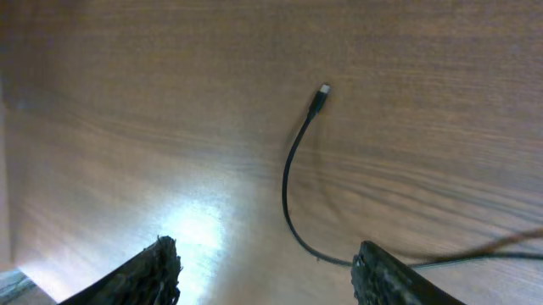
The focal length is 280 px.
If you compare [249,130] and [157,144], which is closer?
[249,130]

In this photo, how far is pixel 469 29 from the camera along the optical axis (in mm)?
191

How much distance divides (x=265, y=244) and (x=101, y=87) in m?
0.341

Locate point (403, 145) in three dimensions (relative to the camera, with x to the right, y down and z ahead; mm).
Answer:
(107, -5, 219)

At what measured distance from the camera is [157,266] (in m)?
0.079

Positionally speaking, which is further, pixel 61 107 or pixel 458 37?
pixel 61 107

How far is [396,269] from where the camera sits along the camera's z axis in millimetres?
71

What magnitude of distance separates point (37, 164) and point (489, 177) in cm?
71.5

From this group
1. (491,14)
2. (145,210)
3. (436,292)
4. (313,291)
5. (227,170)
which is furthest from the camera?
(145,210)

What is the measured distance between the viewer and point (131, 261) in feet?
0.240

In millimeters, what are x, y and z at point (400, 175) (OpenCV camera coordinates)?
(106, 19, 221)

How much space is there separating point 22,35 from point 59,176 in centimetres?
28.5

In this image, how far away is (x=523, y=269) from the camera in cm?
18.8

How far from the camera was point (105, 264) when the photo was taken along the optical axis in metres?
0.456

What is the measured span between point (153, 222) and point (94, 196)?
0.487ft

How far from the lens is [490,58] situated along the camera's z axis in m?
0.187

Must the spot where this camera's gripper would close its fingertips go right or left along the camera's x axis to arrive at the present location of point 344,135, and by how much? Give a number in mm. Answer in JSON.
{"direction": "right", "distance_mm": 66}

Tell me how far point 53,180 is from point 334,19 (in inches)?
22.62

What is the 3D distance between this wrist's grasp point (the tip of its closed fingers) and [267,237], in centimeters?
20.3

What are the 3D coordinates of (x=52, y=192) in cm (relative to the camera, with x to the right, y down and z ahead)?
(-42.0, 7.9, 52.8)

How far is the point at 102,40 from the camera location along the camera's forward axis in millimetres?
402

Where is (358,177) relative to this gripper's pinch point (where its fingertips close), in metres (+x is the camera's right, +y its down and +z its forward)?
(0.078, -0.013, 0.144)

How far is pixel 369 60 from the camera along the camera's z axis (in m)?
0.225

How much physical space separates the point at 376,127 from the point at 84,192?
0.478 meters

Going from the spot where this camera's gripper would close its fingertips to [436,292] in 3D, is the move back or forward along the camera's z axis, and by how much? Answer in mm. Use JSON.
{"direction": "back", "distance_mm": 35}

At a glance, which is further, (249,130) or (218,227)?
(218,227)

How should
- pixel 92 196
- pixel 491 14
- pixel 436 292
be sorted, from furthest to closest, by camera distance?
pixel 92 196 → pixel 491 14 → pixel 436 292
